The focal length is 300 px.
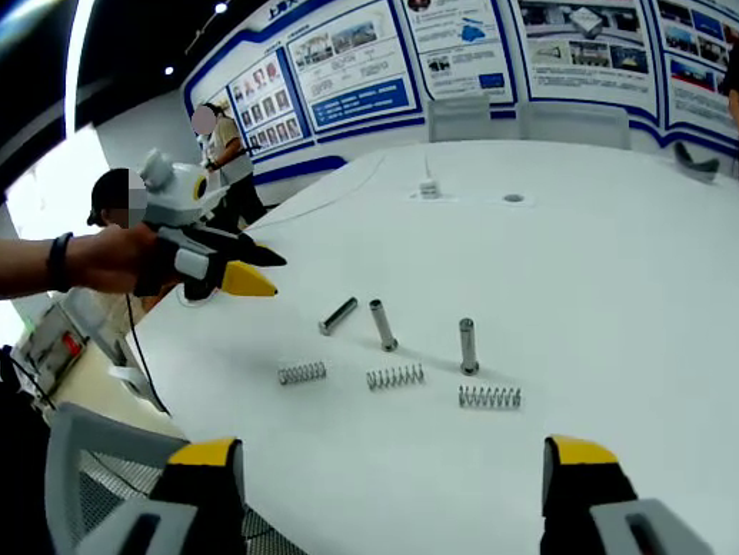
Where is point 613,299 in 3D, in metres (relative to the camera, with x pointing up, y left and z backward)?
(-0.019, -0.266, -0.250)

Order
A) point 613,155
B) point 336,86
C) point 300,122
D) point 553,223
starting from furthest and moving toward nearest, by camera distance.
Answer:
point 300,122 → point 336,86 → point 613,155 → point 553,223

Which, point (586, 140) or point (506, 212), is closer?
point (506, 212)

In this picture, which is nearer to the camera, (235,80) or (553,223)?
(553,223)

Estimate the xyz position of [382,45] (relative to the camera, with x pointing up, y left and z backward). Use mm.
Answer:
(1866, -54, -1880)

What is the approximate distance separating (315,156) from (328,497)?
3.198 meters

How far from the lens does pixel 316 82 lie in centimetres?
238.8

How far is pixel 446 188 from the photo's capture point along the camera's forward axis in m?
0.633

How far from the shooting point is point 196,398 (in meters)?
0.315

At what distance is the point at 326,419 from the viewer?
0.248 m

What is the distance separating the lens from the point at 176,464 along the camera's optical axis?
0.073 meters

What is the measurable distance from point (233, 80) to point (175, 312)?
11.774 feet

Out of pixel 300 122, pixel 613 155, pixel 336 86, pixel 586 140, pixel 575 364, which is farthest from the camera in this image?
pixel 300 122

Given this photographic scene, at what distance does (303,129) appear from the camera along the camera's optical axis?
2826mm

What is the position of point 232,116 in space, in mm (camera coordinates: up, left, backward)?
(2082, 1787, -3189)

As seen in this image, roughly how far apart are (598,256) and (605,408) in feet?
0.751

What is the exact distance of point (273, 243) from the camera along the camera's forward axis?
2.126ft

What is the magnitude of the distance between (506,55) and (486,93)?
0.351 meters

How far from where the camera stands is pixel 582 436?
0.521 feet

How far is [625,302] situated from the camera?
24.1cm

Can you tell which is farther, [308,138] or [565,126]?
[308,138]

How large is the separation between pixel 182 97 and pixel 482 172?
5.030m

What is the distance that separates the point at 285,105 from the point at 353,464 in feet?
10.914
